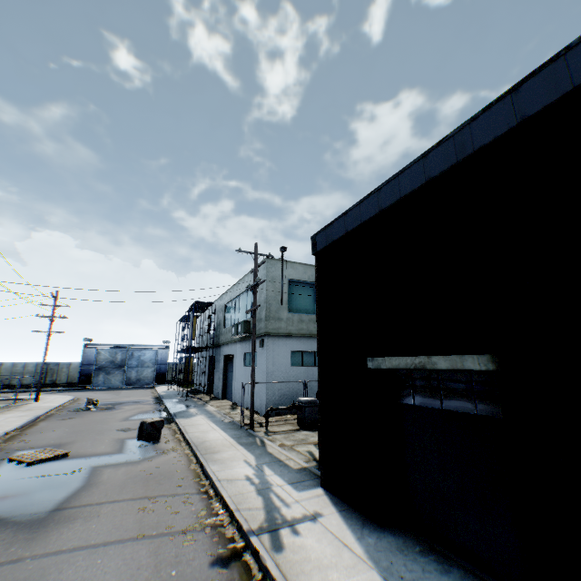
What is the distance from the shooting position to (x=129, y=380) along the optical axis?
144 feet

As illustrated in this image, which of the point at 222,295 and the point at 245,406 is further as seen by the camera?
the point at 222,295

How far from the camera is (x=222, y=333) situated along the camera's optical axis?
1094 inches

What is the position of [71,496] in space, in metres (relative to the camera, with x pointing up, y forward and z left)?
(-5.42, 7.66, 5.78)

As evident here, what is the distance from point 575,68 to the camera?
103 inches

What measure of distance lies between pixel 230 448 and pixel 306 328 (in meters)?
9.73

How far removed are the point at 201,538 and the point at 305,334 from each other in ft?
46.1

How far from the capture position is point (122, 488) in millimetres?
8094

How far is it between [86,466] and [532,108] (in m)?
14.1

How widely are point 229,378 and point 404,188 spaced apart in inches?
972

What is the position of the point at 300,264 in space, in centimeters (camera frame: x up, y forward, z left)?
(182, 2042, -67)

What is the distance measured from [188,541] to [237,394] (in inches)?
674

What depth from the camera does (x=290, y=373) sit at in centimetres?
1848

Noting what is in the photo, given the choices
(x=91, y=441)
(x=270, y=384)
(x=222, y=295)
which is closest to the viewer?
(x=91, y=441)

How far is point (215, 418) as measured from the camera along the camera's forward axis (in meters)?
17.1

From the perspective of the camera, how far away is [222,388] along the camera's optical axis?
26.7 metres

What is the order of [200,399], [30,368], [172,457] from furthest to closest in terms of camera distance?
1. [30,368]
2. [200,399]
3. [172,457]

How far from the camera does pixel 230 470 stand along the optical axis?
8.86 m

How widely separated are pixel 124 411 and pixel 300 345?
45.5 feet

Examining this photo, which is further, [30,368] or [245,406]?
[30,368]

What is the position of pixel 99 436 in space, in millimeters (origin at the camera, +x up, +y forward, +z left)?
(-7034, 14023, 9225)

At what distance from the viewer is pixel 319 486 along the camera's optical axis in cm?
771

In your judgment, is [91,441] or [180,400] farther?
[180,400]
